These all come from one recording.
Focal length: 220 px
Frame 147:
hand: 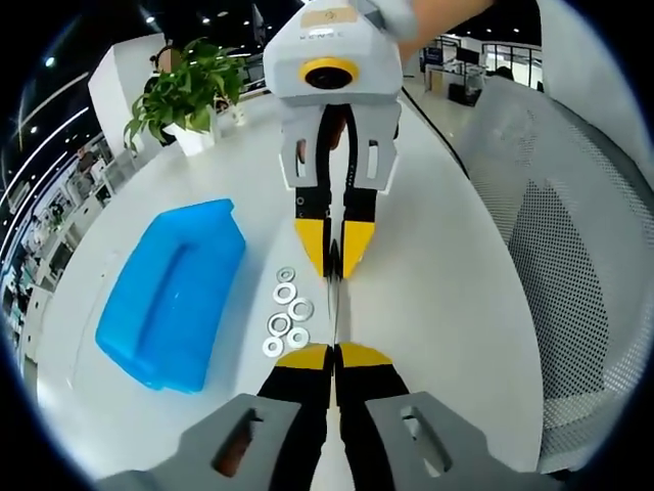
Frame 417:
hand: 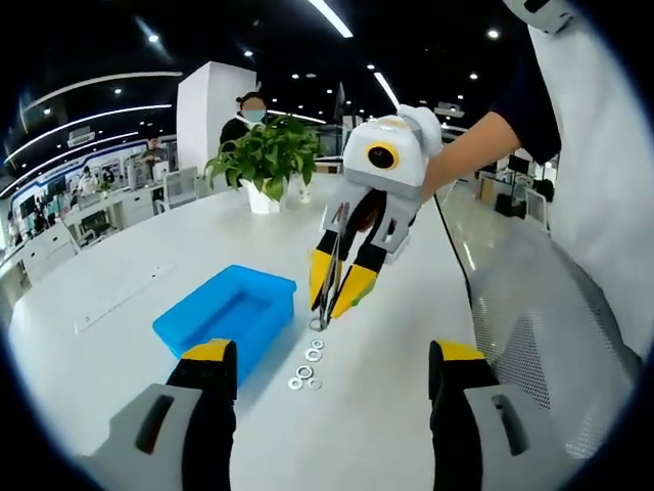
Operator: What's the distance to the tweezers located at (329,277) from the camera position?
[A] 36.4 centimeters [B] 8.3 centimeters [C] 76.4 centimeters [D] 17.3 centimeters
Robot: [D] 17.3 centimeters
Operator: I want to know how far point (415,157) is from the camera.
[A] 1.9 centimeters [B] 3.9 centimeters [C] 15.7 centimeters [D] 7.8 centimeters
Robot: [C] 15.7 centimeters
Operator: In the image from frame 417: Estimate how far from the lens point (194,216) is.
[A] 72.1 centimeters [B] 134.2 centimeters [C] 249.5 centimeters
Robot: [A] 72.1 centimeters
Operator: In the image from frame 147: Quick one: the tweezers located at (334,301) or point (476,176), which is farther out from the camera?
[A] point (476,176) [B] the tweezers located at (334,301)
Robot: [A] point (476,176)
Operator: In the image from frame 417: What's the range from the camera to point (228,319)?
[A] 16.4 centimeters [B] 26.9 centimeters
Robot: [B] 26.9 centimeters
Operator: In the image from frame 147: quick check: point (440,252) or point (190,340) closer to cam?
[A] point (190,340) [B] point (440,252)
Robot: [A] point (190,340)
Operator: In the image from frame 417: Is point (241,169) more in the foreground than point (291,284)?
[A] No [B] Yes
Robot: [A] No
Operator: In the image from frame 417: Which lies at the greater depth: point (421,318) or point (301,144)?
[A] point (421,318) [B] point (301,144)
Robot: [B] point (301,144)
